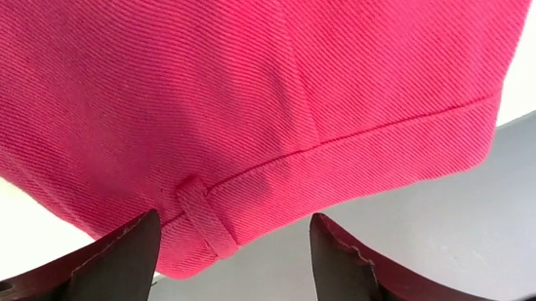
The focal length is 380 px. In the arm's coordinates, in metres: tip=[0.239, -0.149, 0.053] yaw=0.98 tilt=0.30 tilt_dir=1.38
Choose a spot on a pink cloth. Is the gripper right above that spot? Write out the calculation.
Pink cloth: at (237, 87)
Spot straight below the gripper: (224, 190)
Offset right in the image: about 0.008 m
Offset up in the image: about 0.045 m
Image right, in the arm's axes = (cos(yaw), sin(yaw)) = (cos(0.98), sin(0.98)) = (0.557, 0.830)
Image up, in the arm's axes = (-sin(yaw), cos(yaw)) = (-0.830, 0.557)
Move = offset right * image right + offset up * image up = 0.008 * (0.557, 0.830) + 0.045 * (-0.830, 0.557) = (-0.033, 0.032) m
Goal = tip + move = (0.239, -0.149) + (-0.033, 0.032) = (0.206, -0.117) m
Length of the move = sqrt((-0.033)^2 + 0.032^2) = 0.046 m
Lined up (within 0.02 m)? 0.046 >= 0.02, so no
